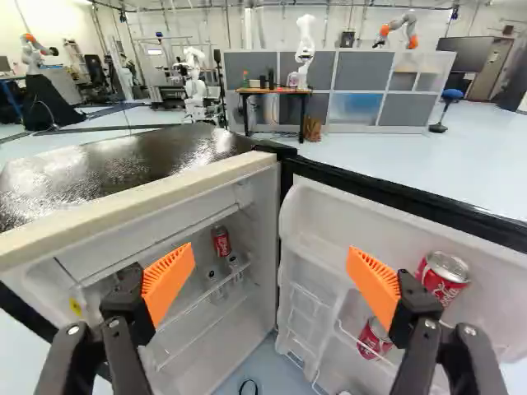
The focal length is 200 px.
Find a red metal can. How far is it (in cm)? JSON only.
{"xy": [220, 234], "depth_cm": 63.7}
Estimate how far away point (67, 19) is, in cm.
434.5
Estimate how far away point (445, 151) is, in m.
2.71
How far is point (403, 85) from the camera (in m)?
3.04
